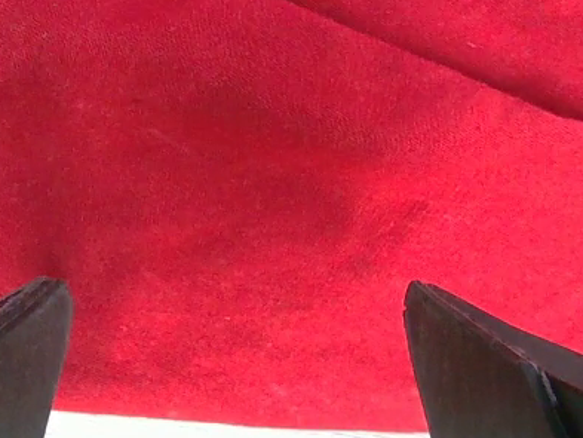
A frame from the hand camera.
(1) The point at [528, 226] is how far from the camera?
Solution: 7.7 in
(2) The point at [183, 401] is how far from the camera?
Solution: 7.0 in
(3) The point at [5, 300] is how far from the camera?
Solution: 4.7 in
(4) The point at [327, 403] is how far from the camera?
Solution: 7.7 in
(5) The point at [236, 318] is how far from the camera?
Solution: 6.8 in
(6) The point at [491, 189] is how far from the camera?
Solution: 7.3 in
